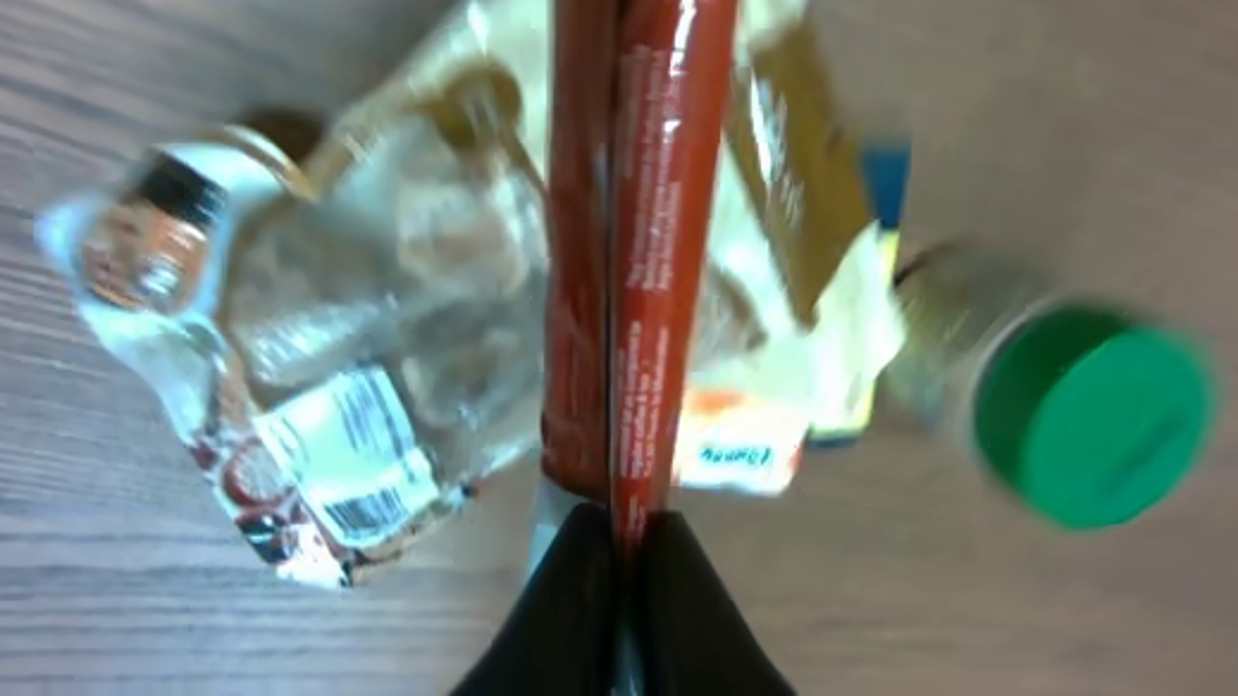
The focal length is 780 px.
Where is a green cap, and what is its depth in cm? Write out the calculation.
Position in the image: (1098, 394)
Edges: (1042, 511), (1137, 322)
Size in pixels = sqrt((1137 - 1042)^2 + (511 - 322)^2) = 212 px
Physical size ≈ 6.2 cm
Depth = focal length * physical size / size in pixels = 780 * 6.2 / 212 = 22.8 cm
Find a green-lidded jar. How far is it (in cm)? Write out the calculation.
Position in the image: (1034, 373)
Edges: (992, 474), (1080, 299)
Size in pixels = sqrt((1080 - 992)^2 + (474 - 299)^2) = 196 px
Physical size ≈ 6.0 cm
Depth = focal length * physical size / size in pixels = 780 * 6.0 / 196 = 23.9 cm
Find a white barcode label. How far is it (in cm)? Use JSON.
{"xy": [339, 437], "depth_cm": 20.5}
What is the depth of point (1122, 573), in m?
0.371
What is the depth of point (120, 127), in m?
0.214
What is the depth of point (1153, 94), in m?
0.295
